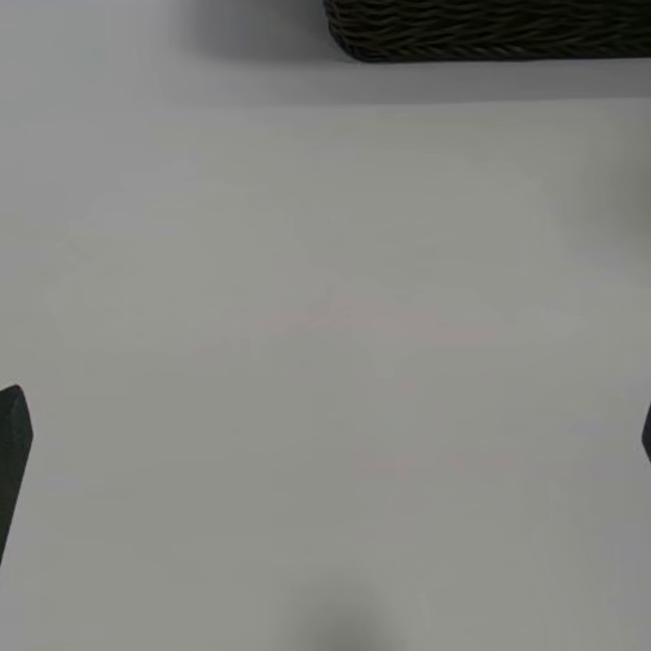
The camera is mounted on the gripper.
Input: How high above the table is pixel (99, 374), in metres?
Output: Relative to the table, the height of pixel (99, 374) is 0.000 m.
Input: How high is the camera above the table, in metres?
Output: The camera is 0.173 m above the table.
